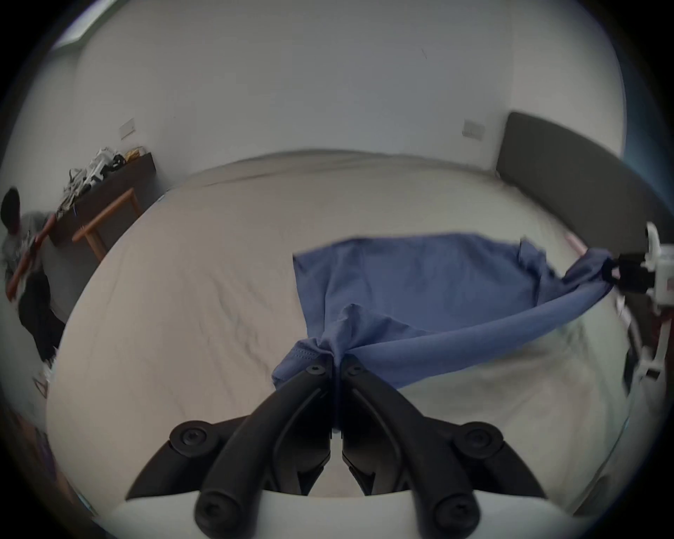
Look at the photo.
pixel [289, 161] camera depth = 30.4 inches
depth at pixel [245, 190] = 22.6 inches
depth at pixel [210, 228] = 16.4 inches
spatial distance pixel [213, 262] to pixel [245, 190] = 13.9 inches
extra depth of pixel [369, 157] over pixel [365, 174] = 7.2 inches
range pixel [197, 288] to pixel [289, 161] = 27.7 inches
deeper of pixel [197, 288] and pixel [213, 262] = pixel [213, 262]
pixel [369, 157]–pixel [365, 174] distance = 10.5 inches
